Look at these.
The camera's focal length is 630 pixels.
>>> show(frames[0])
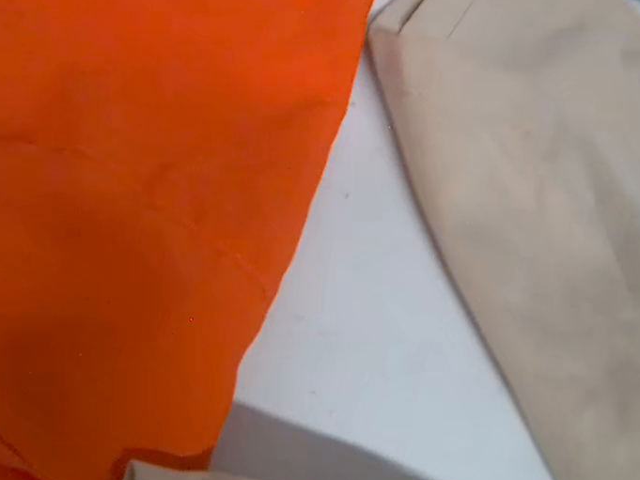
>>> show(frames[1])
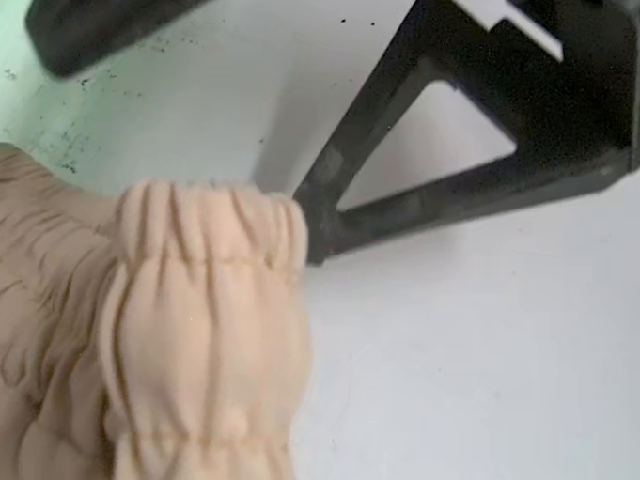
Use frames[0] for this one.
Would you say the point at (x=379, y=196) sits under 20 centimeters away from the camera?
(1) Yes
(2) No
(2) No
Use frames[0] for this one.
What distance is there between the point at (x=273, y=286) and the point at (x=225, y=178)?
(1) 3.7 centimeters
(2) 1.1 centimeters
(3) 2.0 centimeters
(1) 3.7 centimeters
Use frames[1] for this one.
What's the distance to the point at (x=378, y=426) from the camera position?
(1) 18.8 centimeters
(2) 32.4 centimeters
(1) 18.8 centimeters
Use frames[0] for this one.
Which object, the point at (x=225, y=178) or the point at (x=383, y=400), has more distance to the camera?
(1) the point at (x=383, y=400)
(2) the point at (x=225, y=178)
(1) the point at (x=383, y=400)
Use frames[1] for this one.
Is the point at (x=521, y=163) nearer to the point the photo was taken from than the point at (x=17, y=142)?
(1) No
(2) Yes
(2) Yes
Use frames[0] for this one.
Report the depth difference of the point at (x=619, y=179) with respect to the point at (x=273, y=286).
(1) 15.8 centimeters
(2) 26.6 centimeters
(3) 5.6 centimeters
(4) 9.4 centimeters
(1) 15.8 centimeters
